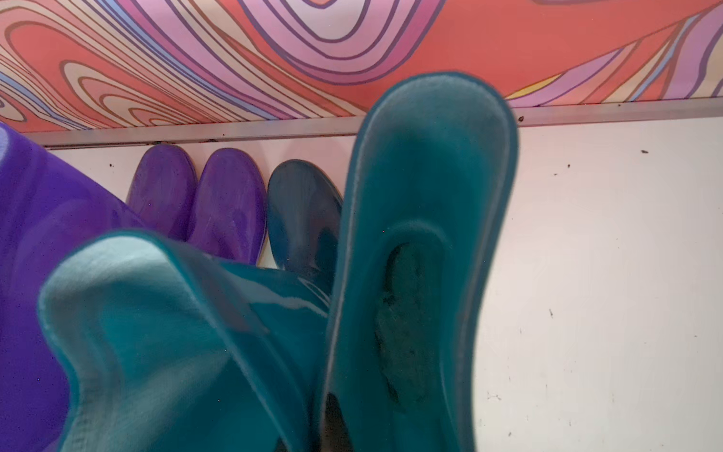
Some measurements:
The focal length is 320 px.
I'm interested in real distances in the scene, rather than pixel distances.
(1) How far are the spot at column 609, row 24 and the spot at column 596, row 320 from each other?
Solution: 24.3 cm
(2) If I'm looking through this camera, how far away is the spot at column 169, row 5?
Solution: 26.9 cm
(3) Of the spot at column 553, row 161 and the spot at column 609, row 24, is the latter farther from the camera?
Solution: nope
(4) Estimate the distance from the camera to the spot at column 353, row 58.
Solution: 32.9 cm
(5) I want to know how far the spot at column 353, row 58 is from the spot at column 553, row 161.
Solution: 23.2 cm
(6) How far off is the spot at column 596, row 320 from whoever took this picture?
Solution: 33.6 cm
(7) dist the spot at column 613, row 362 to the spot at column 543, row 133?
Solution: 21.7 cm
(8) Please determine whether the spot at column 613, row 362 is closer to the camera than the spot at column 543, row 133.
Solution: yep
